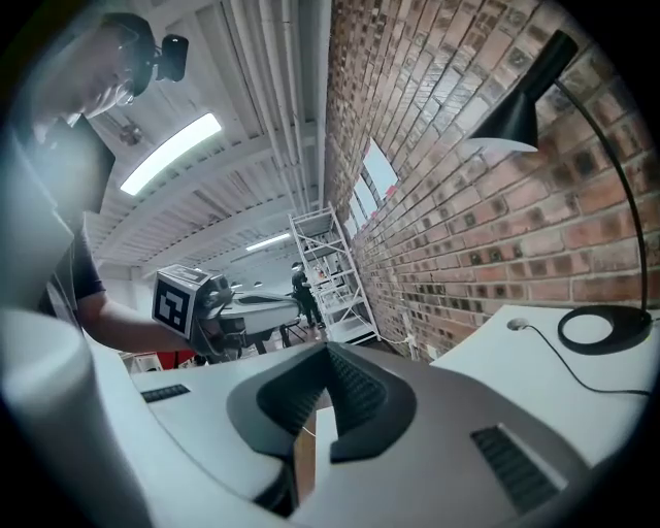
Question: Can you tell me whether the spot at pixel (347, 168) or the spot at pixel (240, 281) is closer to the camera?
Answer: spot at pixel (347, 168)

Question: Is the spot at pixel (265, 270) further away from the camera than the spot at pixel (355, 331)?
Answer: Yep.

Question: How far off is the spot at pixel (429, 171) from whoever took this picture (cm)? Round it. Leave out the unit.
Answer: 46

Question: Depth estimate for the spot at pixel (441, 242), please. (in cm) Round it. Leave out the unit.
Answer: 53

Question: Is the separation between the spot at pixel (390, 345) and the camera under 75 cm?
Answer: Nope.

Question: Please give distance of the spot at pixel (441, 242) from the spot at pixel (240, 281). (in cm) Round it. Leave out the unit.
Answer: 453

